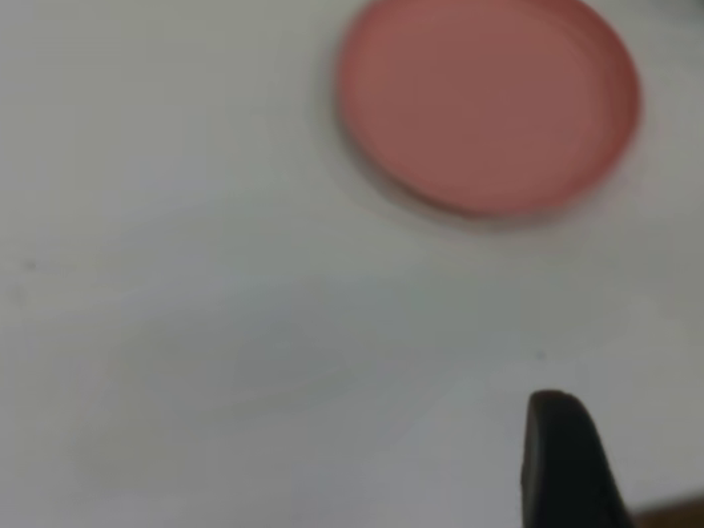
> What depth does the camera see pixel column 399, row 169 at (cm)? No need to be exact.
51 cm
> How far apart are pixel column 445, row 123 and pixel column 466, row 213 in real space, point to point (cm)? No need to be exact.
7 cm
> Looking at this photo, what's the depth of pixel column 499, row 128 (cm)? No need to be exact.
54 cm
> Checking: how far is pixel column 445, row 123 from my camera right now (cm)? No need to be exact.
54 cm
